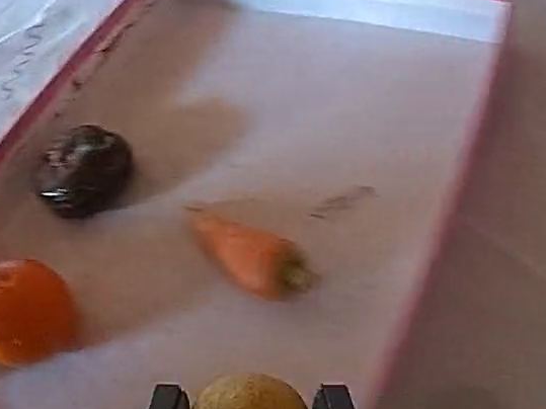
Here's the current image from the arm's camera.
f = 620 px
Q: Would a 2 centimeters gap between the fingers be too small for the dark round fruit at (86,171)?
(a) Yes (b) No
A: a
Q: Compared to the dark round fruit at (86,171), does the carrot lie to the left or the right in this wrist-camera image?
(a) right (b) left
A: a
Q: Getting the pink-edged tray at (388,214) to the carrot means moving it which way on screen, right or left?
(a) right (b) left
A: b
